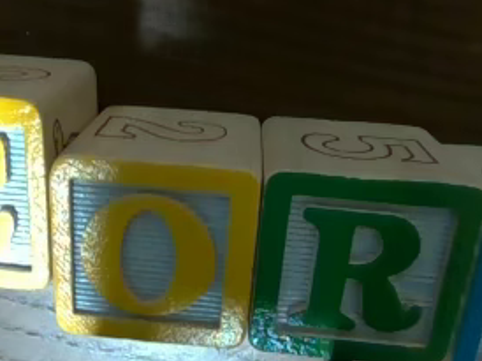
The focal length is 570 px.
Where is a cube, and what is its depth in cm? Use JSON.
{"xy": [159, 169], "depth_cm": 7.9}
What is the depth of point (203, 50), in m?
0.101
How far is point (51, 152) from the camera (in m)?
0.082
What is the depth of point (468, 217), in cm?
7.7
